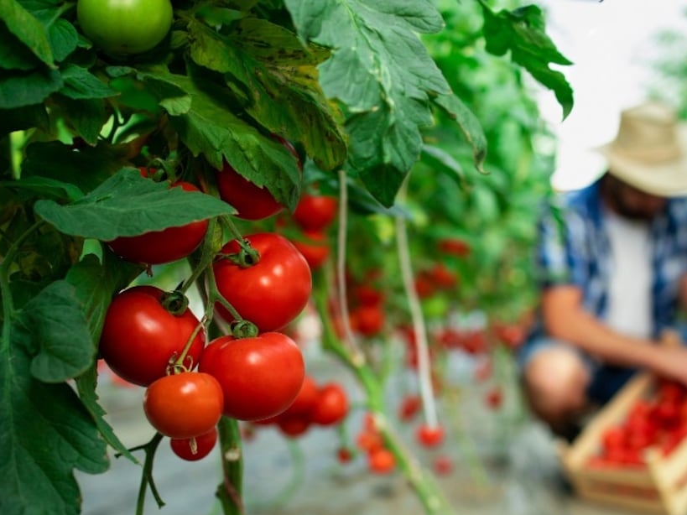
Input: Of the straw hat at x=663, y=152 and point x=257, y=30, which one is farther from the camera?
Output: straw hat at x=663, y=152
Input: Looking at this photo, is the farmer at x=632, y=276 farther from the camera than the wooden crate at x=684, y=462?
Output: Yes.
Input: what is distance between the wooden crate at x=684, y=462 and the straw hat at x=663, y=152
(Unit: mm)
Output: 859
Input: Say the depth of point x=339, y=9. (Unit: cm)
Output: 66.9
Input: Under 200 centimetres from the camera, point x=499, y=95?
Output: Yes.
